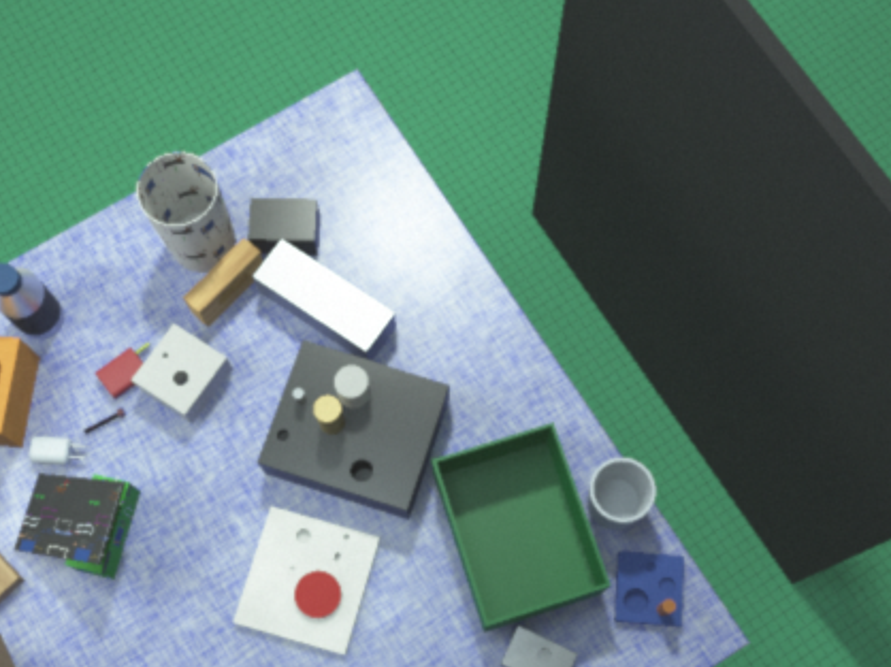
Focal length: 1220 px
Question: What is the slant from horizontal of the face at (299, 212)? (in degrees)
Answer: 0

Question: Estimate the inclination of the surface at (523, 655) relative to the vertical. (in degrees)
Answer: 90

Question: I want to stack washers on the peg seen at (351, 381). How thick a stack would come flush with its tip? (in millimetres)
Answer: 39

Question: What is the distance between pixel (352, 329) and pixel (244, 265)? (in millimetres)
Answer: 131

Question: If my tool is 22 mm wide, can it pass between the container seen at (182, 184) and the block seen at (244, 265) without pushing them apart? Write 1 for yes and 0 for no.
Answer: 0

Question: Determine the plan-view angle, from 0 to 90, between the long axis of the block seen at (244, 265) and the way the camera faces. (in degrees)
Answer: 43

